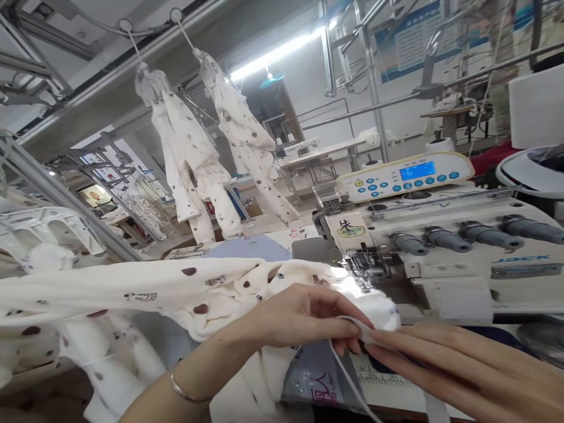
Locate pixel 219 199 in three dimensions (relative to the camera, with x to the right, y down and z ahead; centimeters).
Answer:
(-32.3, -8.4, 91.5)

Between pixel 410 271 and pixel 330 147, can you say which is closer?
pixel 410 271

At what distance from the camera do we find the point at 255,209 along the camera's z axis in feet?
9.23

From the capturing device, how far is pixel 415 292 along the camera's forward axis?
30.0cm

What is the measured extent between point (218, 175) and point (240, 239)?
509 millimetres

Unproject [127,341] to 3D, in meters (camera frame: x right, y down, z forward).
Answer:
(-0.285, 0.328, 0.280)

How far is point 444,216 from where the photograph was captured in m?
0.28

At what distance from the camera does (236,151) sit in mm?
1014

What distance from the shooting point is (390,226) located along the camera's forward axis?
29.6cm

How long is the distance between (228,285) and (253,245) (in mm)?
282

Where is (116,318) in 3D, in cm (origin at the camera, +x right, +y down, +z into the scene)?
(-31.5, 28.0, 28.6)

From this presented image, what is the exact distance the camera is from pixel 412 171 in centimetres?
33.3

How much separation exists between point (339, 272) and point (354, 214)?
12.3 cm

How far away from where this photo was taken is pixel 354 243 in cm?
29.5

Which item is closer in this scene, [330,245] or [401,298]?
[330,245]

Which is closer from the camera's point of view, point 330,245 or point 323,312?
point 323,312

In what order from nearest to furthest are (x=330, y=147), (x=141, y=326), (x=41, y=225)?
1. (x=41, y=225)
2. (x=141, y=326)
3. (x=330, y=147)

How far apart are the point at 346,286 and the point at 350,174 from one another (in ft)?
0.74

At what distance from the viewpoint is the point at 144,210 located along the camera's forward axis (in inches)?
105.30

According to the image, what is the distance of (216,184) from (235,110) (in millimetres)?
467

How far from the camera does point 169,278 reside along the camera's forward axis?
0.987 feet

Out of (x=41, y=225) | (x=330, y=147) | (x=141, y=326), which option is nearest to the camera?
(x=41, y=225)

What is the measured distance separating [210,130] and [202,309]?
8.563 ft
